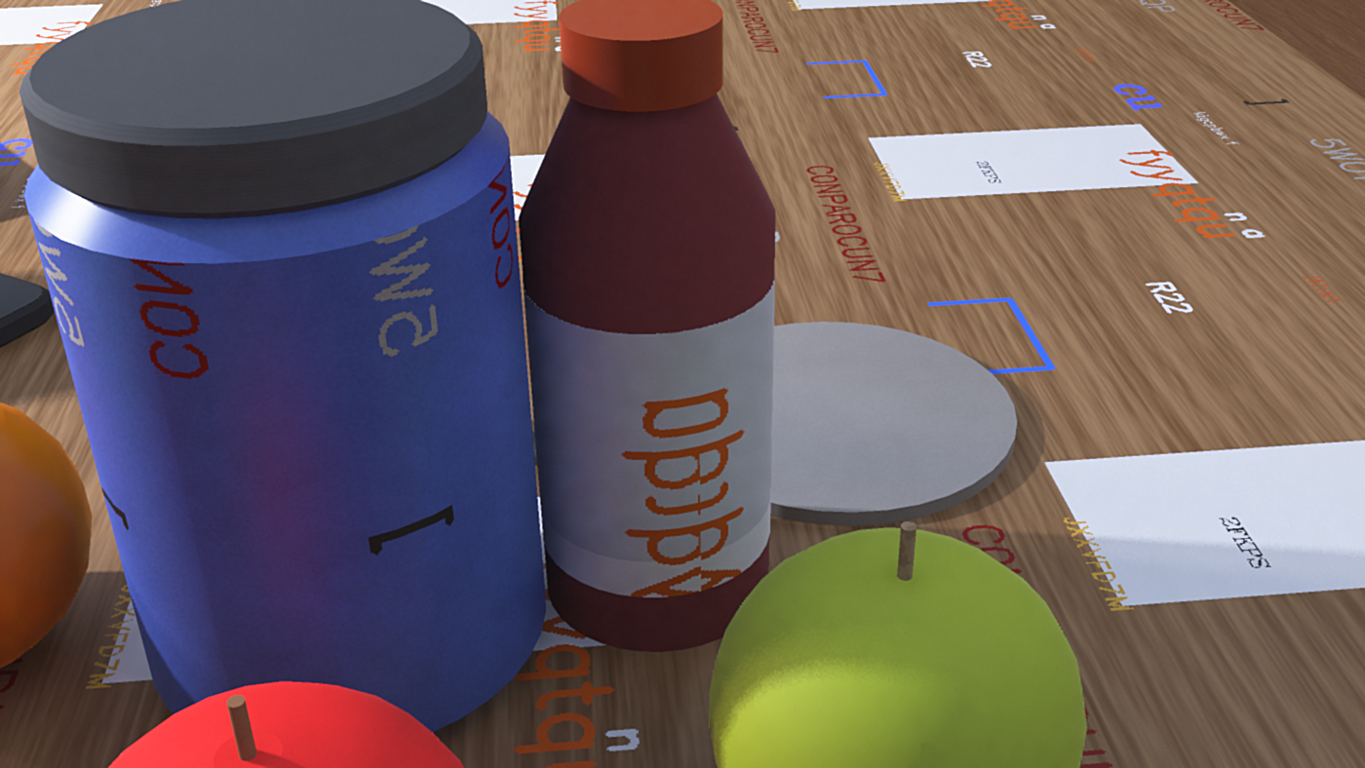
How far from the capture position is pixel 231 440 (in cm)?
24.7

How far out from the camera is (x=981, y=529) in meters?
0.353

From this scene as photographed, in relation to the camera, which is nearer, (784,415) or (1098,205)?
(784,415)

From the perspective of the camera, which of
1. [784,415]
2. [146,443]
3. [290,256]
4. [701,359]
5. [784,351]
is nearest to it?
[290,256]

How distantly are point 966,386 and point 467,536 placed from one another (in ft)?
0.569

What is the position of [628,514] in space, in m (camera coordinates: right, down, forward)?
(-0.011, 0.026, 0.300)

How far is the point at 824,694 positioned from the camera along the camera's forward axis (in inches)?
9.17

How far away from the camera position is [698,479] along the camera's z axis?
29.7 cm

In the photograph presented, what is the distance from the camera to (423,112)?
0.238 metres

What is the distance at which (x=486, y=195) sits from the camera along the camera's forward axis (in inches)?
9.99

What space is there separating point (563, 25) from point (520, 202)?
254 millimetres

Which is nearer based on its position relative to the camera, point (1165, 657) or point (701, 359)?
point (701, 359)

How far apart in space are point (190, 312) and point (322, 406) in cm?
2.6

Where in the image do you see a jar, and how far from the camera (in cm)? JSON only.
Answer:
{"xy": [297, 342], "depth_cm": 23.9}

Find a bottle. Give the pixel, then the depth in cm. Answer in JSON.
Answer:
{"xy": [649, 332], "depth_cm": 27.7}

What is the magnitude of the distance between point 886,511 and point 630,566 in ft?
0.250

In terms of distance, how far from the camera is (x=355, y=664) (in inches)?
10.80

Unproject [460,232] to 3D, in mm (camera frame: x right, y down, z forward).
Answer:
(-37, -25, 249)

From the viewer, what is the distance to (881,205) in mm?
512
